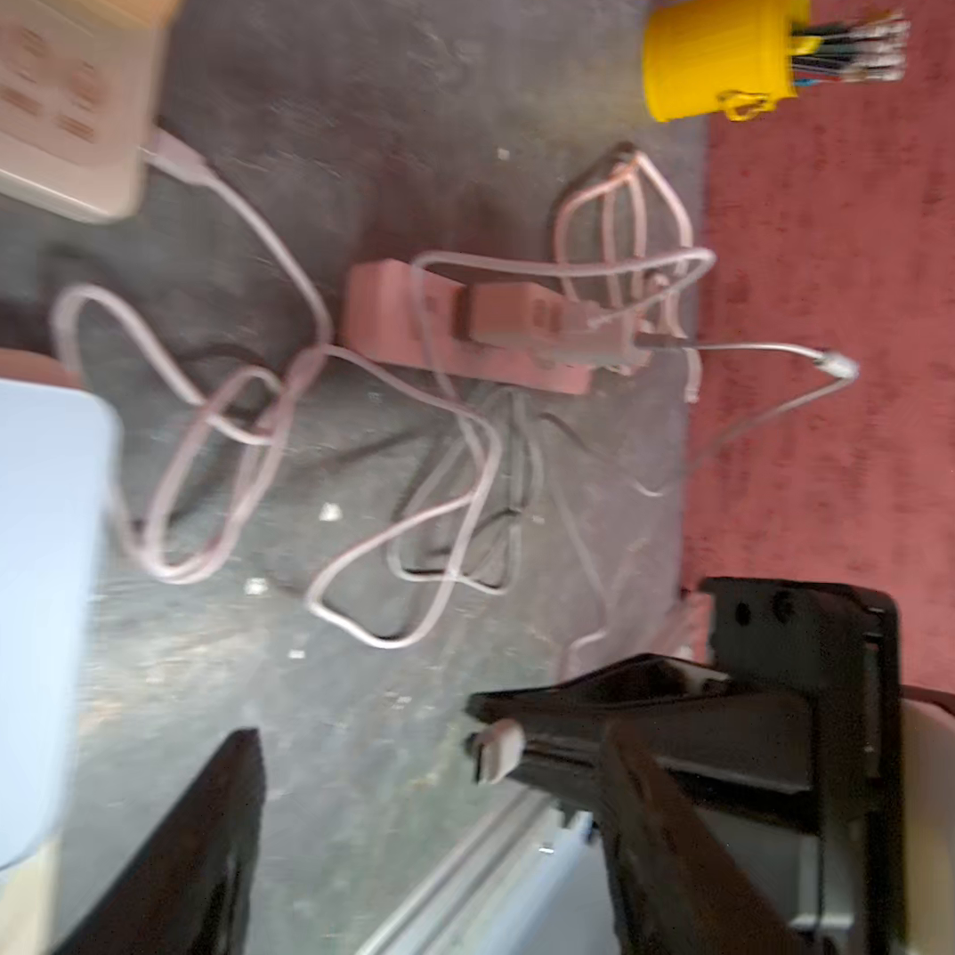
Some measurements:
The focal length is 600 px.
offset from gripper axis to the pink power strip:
left: 2.2 cm, up: 0.1 cm
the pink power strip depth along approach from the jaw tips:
19.8 cm
